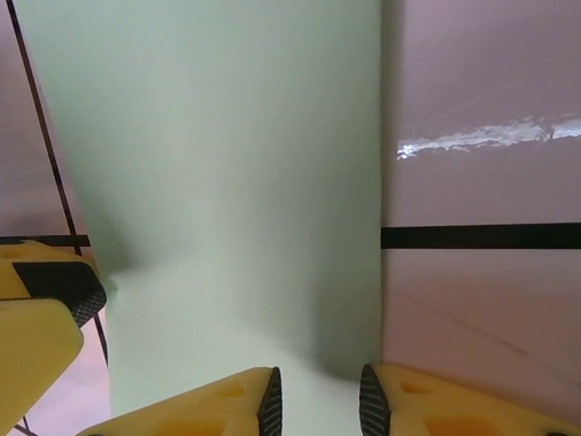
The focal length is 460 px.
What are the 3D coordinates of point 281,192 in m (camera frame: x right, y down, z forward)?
(-0.002, -0.005, 0.094)

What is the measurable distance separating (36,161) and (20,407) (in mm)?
85

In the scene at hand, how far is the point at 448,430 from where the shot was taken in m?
0.07

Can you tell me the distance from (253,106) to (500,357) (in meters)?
0.07

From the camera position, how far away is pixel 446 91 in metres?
0.07

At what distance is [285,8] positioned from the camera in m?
0.08

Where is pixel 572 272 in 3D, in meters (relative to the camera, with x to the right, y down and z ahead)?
(0.041, 0.008, 0.064)

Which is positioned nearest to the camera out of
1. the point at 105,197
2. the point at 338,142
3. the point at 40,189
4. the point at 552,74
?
the point at 552,74

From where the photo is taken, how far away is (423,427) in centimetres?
6.4

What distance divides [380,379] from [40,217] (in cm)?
13.6

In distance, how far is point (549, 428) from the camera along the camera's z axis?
62 mm

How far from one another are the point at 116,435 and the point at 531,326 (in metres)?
0.07

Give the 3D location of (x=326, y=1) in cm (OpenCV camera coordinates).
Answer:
(0.6, -3.7, 7.7)

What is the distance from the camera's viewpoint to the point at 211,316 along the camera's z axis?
11.8 cm

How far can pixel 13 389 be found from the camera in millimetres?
101

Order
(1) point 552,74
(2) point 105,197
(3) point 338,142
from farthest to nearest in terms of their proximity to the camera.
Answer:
(2) point 105,197, (3) point 338,142, (1) point 552,74

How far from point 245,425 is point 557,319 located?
0.05 m

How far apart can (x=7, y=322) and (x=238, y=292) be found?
50mm

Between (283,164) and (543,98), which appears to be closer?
(543,98)

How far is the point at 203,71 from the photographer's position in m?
0.10

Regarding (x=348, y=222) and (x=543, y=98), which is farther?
(x=348, y=222)

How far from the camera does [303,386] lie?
0.10 meters

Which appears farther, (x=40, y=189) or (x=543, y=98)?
(x=40, y=189)
